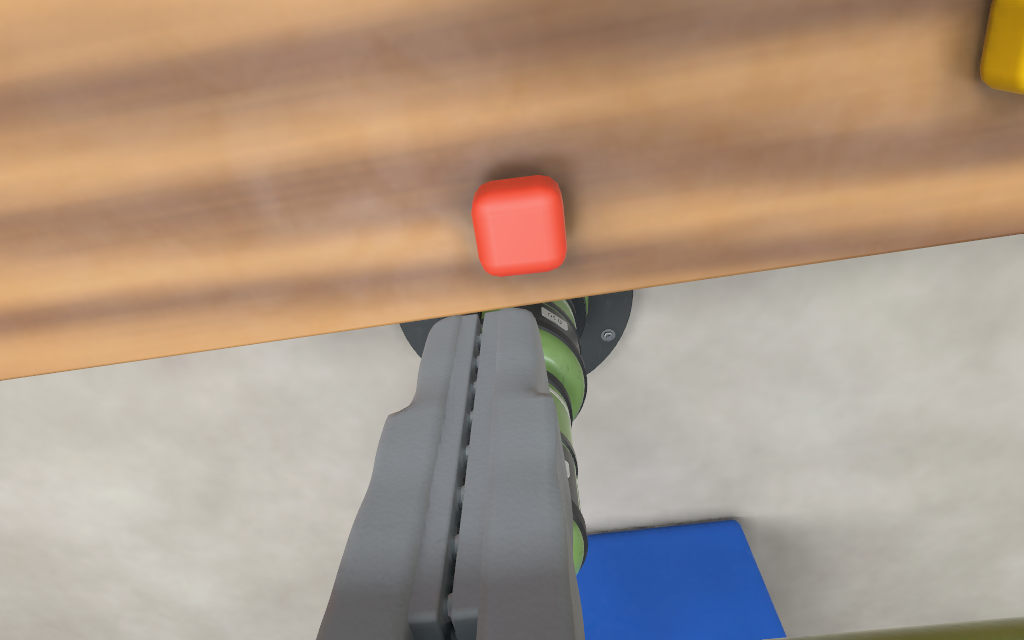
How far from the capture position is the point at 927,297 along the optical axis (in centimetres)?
107.2

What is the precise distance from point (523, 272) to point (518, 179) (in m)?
0.04

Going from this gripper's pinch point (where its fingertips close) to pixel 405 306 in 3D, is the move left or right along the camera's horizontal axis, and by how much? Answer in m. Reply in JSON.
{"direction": "left", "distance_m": 0.042}

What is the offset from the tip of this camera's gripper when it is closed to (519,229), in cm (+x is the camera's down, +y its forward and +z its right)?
(-3.1, 6.7, 0.7)

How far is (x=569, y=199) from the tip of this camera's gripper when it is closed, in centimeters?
10.5

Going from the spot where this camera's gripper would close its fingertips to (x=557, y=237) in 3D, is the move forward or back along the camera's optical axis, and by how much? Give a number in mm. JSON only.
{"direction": "forward", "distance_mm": 70}

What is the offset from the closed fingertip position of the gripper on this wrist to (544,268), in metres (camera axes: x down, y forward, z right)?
(-0.018, 0.076, 0.017)

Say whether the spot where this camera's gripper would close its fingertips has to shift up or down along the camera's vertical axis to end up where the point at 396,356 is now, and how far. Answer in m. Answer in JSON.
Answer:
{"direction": "down", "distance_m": 0.072}

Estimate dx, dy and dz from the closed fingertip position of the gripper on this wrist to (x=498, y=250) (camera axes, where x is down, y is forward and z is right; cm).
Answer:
(-2.4, 7.1, -0.1)

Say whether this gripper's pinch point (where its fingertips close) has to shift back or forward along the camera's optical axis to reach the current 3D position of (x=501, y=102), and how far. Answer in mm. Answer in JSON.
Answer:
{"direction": "forward", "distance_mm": 73}

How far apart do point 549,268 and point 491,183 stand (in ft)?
0.13

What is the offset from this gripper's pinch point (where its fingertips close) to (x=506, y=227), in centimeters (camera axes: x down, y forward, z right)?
(-3.2, 6.7, 0.2)

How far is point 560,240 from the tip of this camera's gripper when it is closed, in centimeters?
8.0

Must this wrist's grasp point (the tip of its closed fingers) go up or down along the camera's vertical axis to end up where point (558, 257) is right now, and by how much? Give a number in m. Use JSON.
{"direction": "up", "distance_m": 0.022}

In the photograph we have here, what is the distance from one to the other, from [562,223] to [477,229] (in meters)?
0.03

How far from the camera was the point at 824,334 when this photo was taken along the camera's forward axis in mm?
1112

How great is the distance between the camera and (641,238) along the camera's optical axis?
0.24 meters

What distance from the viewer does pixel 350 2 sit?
204 mm

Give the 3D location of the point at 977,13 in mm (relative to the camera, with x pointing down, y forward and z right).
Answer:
(-105, 203, 159)

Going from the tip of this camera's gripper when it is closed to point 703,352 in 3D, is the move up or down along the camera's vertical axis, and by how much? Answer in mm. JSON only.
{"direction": "down", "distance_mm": 63}
